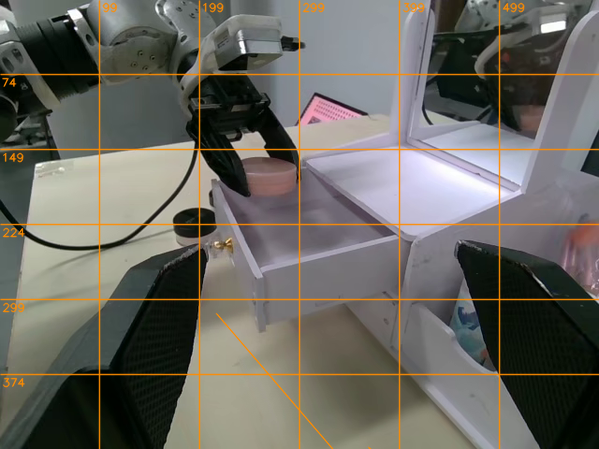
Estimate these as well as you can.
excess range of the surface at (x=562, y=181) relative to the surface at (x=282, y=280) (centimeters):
6.6
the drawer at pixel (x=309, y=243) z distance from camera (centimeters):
31.1
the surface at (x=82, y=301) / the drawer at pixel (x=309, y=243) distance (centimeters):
22.5
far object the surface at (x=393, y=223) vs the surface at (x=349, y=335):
surface at (x=349, y=335)
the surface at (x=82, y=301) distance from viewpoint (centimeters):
34.9
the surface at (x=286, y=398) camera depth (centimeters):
26.1
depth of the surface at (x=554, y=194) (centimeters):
28.2
